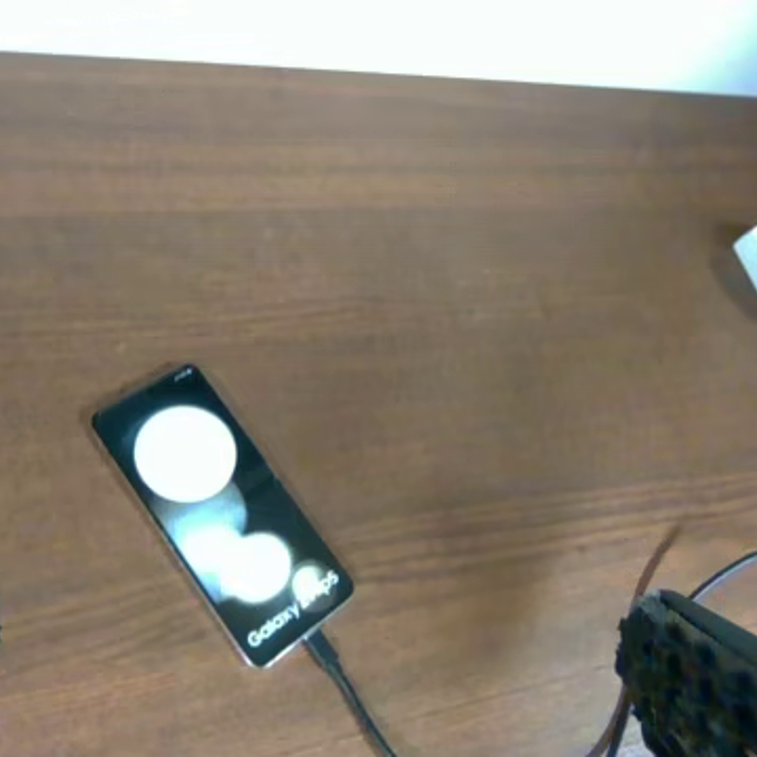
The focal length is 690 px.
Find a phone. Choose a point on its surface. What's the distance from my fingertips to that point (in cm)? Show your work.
Where the fingertips would meet: at (316, 621), depth ≈ 9.5 cm
Phone: at (259, 560), depth ≈ 37.0 cm
Forward = object depth - fingertip depth = 37.0 - 9.5 = 27.5 cm
Right of the fingertips ≈ -3.3 cm
Down from the fingertips ≈ 6.4 cm
Total distance = sqrt(forward^2 + right^2 + down^2) = sqrt(27.5^2 + (-3.3)^2 + 6.4^2) = 28.4 cm
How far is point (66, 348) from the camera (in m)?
0.40
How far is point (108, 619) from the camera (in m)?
0.34
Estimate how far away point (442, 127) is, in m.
0.58
